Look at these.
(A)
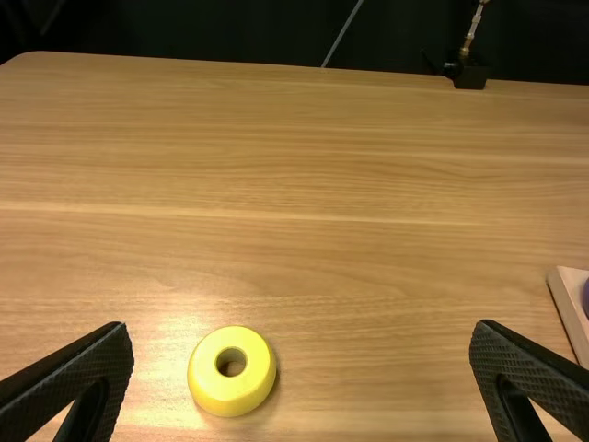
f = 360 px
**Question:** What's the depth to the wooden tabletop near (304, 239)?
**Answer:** 11.5 in

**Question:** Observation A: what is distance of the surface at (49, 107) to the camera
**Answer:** 16.7 in

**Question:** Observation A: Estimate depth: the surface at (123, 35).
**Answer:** 22.8 in

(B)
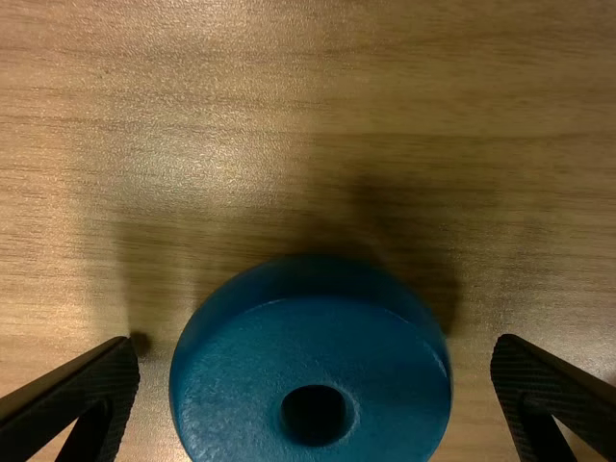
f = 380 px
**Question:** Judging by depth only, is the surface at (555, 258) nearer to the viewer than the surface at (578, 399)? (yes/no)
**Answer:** No

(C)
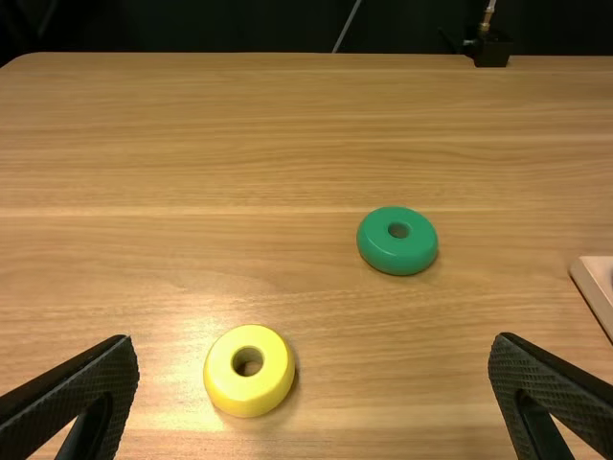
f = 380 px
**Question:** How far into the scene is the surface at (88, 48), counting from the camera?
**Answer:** 23.2 in

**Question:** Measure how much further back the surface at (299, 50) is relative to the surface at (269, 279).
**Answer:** 13.0 in

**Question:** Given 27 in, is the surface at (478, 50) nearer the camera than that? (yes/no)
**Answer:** Yes

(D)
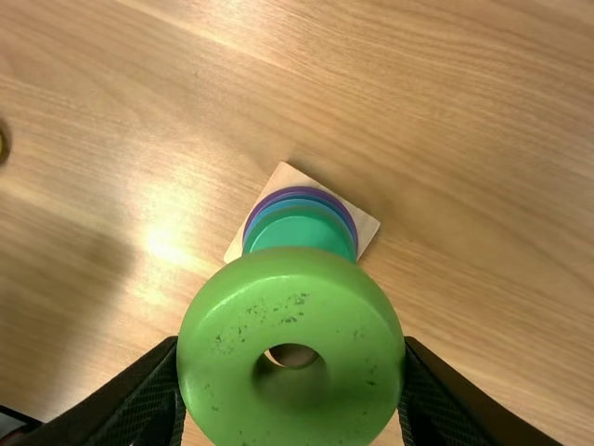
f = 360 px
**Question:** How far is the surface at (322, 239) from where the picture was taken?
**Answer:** 6.6 in

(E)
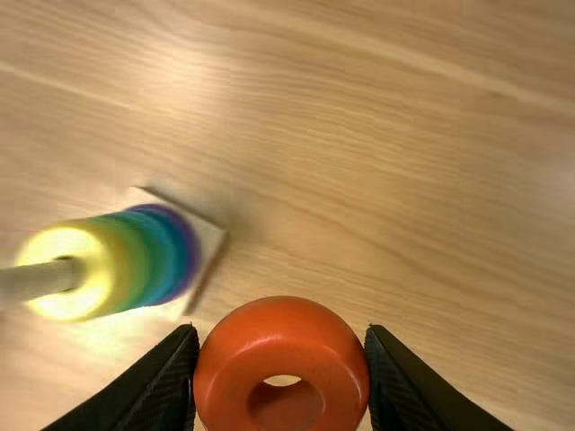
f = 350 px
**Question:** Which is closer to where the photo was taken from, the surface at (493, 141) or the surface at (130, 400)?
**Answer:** The surface at (130, 400)

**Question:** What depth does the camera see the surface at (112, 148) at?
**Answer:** 11.8 in

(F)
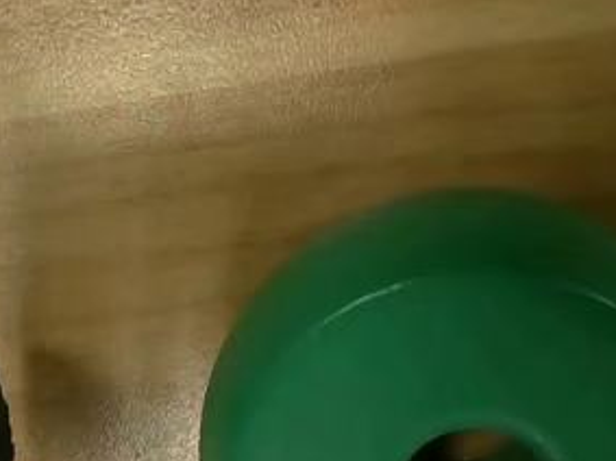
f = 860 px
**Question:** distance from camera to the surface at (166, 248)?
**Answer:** 4.1 in

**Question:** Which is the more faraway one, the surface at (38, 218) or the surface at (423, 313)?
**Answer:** The surface at (38, 218)

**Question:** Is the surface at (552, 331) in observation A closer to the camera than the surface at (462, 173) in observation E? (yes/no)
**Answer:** Yes

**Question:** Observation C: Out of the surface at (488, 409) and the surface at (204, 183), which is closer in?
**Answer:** The surface at (488, 409)

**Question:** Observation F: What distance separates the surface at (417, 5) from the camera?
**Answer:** 3.6 in

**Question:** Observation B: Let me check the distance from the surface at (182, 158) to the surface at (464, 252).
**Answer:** 2.8 in

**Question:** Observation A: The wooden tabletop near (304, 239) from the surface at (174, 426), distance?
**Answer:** 6.1 in

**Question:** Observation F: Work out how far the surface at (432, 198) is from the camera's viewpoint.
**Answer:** 3.5 in

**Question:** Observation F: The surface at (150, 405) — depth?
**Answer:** 4.4 in

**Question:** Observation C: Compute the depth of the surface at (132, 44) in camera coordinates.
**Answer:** 23.1 in

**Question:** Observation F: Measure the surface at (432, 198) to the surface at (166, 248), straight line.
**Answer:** 1.3 in

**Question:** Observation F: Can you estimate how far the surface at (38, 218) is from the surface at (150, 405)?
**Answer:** 1.1 in

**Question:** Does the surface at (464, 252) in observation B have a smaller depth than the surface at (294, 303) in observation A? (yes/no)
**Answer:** Yes

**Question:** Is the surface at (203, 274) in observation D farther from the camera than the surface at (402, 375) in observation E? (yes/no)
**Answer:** Yes

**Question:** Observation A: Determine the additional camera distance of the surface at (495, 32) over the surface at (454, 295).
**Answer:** 12.0 in

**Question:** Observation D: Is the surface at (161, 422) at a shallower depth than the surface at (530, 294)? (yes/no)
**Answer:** Yes

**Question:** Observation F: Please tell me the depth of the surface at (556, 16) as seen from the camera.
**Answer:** 3.6 in

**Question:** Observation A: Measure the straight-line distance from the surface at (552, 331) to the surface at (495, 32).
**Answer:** 20.2 in

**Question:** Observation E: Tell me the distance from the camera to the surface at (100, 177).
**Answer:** 11.8 in

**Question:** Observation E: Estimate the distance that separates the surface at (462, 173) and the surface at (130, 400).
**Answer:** 12.4 in

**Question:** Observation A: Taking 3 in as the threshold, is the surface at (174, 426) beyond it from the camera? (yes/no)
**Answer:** Yes

